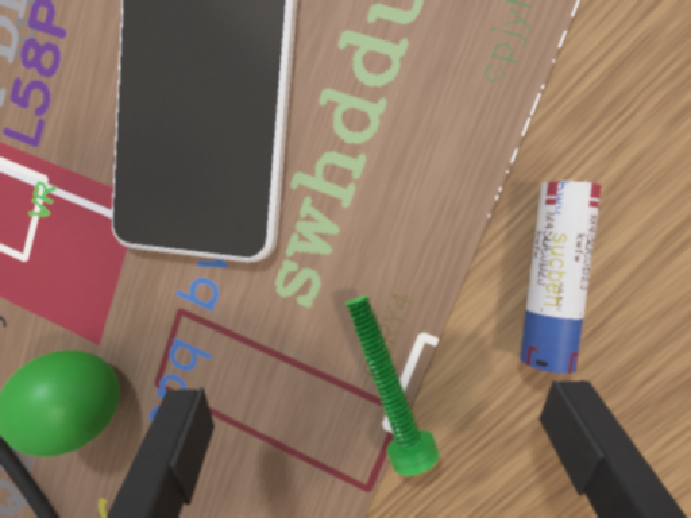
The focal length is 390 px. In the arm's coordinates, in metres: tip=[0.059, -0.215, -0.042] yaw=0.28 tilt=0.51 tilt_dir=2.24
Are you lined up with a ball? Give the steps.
Ball: at (58, 402)
Going straight down, the gripper lands at: (387, 371)
Error right in the picture ≈ -0.125 m
Error up in the picture ≈ -0.010 m
Picture right, in the arm's axes = (cos(yaw), sin(yaw)) = (cos(0.28), sin(0.28)) = (0.961, 0.276)
Picture up, in the arm's axes = (-sin(yaw), cos(yaw)) = (-0.276, 0.961)
Move = error right × picture right + error up × picture up = -0.125 × (0.961, 0.276) + (-0.010) × (-0.276, 0.961) = (-0.117, -0.044) m
New position = tip + move = (0.059, -0.215) + (-0.117, -0.044) = (-0.058, -0.259) m
Distance to move = √((-0.117)² + (-0.044)²) = 0.125 m
Lined up (within 0.02 m)? 0.125 ≥ 0.02, so no
